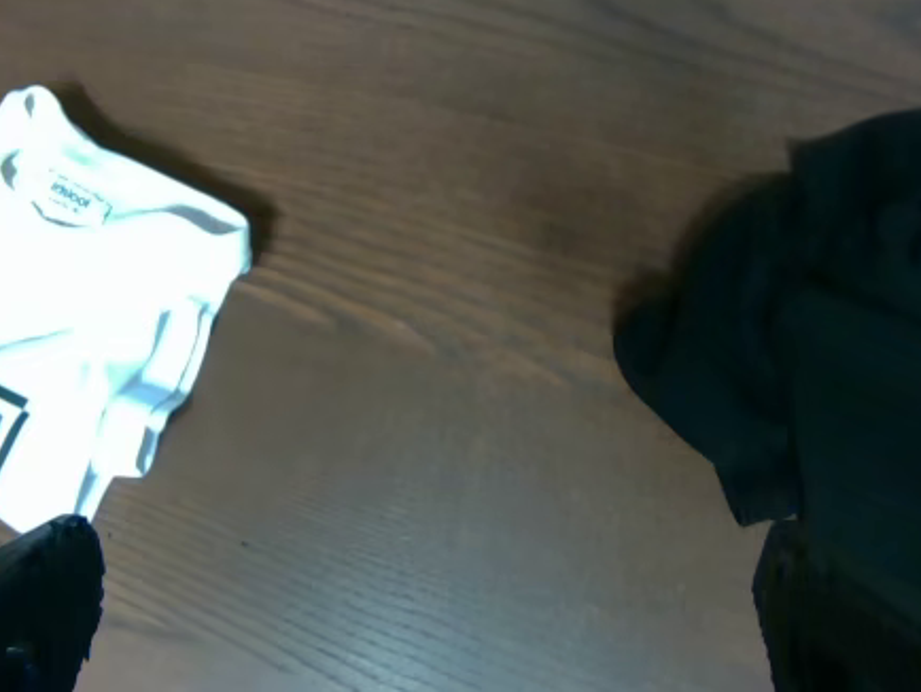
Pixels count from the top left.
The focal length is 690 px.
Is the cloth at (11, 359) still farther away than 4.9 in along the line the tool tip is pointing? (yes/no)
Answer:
Yes
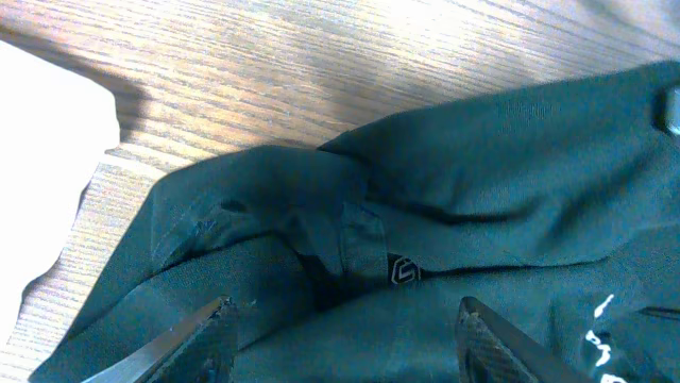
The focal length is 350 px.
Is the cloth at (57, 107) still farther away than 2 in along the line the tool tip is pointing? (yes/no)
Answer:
Yes
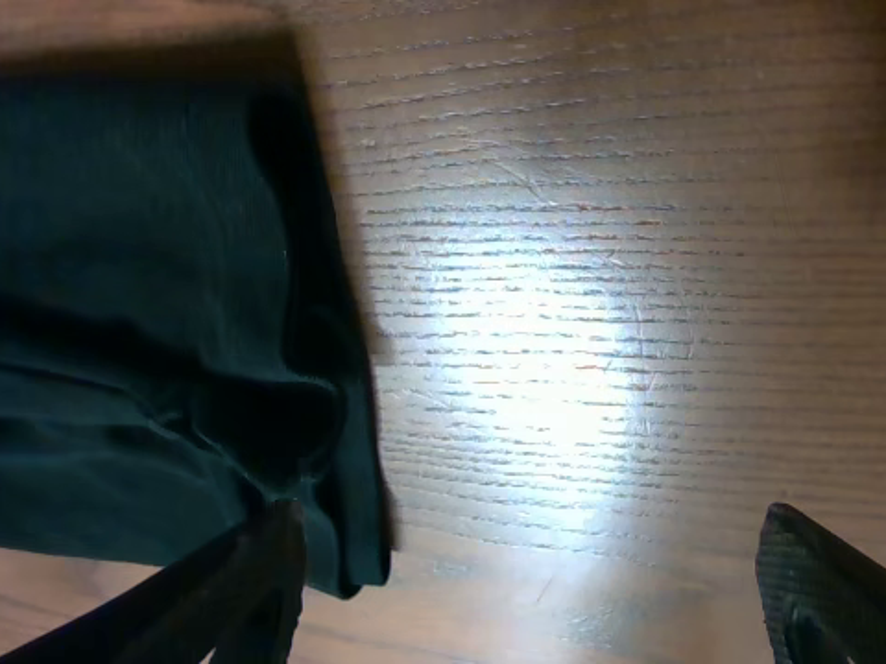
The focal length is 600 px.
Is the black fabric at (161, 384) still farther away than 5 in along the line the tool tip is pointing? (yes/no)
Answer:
No
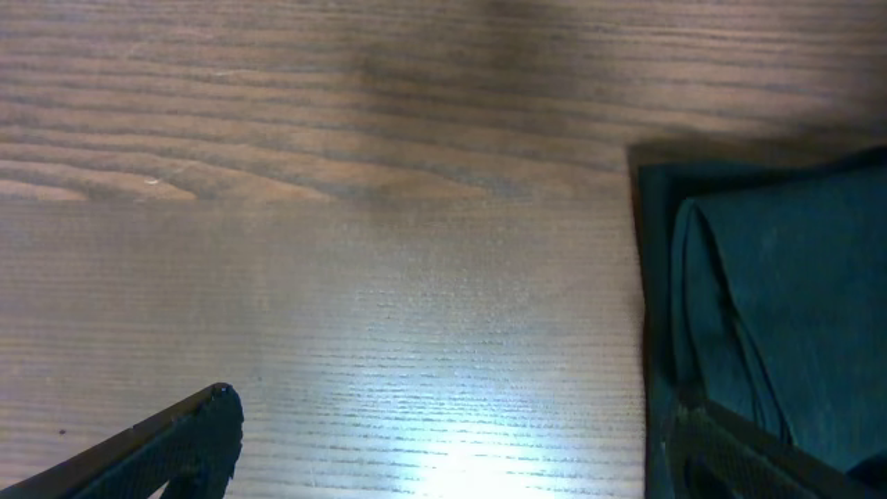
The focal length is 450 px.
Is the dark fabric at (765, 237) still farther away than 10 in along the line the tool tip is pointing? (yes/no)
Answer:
No
